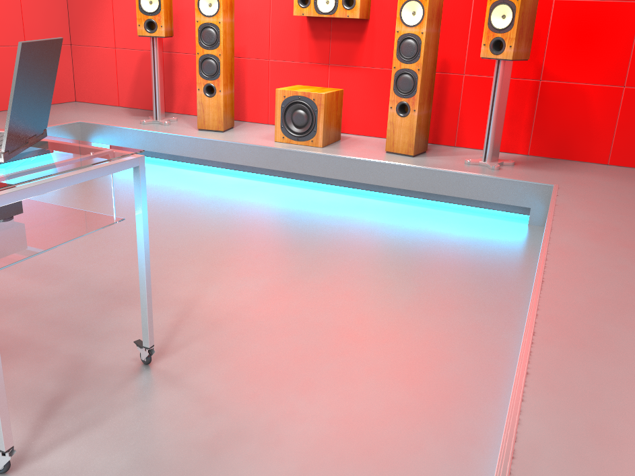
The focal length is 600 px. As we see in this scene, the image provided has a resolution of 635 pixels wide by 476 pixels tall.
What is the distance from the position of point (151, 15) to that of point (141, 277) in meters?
3.21

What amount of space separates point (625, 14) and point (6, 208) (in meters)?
3.61

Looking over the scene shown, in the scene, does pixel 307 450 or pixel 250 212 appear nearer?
pixel 307 450

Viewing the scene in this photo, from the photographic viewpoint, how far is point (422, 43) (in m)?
3.62

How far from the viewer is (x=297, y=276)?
2598 mm

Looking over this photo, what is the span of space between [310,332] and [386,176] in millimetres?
1778

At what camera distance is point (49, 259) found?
2.64 meters

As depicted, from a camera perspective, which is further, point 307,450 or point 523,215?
point 523,215

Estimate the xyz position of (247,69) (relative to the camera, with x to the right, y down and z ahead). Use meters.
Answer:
(-0.56, -1.34, 4.72)

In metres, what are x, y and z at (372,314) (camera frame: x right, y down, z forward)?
(0.21, 0.29, 2.29)

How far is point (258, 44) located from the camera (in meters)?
4.62

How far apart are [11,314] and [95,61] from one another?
373 centimetres

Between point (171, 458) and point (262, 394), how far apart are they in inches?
13.8

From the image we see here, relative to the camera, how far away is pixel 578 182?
3407 mm

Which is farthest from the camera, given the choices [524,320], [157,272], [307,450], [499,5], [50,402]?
[499,5]

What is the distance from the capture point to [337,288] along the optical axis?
8.20 feet

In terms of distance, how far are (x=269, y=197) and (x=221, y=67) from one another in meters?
1.14

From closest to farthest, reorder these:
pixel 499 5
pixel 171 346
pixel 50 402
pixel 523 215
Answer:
pixel 50 402 → pixel 171 346 → pixel 499 5 → pixel 523 215

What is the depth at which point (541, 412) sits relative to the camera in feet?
4.39

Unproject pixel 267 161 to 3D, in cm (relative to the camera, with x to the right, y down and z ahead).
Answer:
(-33, -51, 399)

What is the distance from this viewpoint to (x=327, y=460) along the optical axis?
152 centimetres

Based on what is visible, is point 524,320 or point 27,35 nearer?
point 524,320

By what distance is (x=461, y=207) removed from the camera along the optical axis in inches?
146
